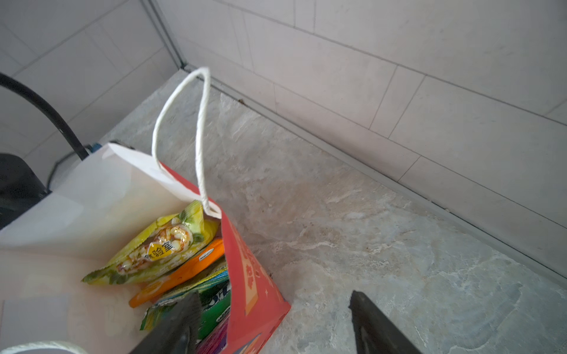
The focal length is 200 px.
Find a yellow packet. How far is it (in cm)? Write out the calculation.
Location: (178, 235)
Opposite edges: (138, 234), (166, 272)
Size in the image = sqrt((166 - 138)**2 + (272 - 234)**2) = 47 px
Actual size ~ 6.0 cm
Depth = focal length * actual size / size in the image = 200 * 6.0 / 47 = 25.5 cm
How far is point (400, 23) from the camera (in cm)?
23.3
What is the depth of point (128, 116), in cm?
62.0
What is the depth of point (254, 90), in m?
0.512
